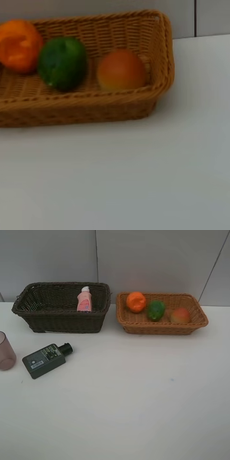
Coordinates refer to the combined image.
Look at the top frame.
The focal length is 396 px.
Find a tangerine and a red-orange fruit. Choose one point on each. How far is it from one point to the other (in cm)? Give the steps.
Tangerine: pixel (17, 45), depth ≈ 56.3 cm
Red-orange fruit: pixel (120, 70), depth ≈ 52.2 cm
Offset across the image ≈ 15.4 cm
Depth offset = 56.3 - 52.2 = 4.1 cm
Total distance = √(offset across the image² + depth offset²) = √(15.4² + 4.1²) = 15.9 cm
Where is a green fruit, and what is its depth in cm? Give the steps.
Pixel: (63, 63)
Opposite edges: (38, 60), (87, 66)
Size in the image = √((87 - 38)² + (66 - 60)²) = 49 px
Real size ≈ 6.7 cm
Distance from the camera = focal length · real size / size in the image = 396 · 6.7 / 49 = 54.1 cm
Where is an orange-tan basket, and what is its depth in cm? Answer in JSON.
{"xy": [70, 111], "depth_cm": 50.4}
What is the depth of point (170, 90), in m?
0.57
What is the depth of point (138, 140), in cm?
51.1
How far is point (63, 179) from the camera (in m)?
0.48
